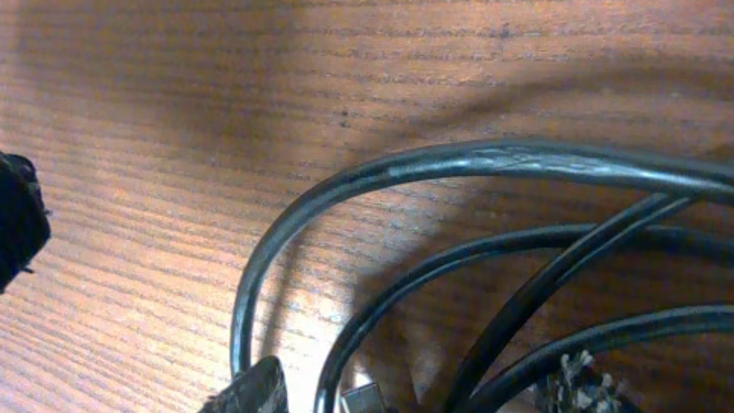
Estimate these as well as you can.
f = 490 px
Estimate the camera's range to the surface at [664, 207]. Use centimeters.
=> around 7.9 cm
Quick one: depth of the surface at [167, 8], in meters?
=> around 0.136 m
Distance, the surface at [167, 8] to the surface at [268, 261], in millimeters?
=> around 74 mm
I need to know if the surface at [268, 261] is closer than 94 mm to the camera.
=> no
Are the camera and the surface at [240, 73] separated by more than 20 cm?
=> no
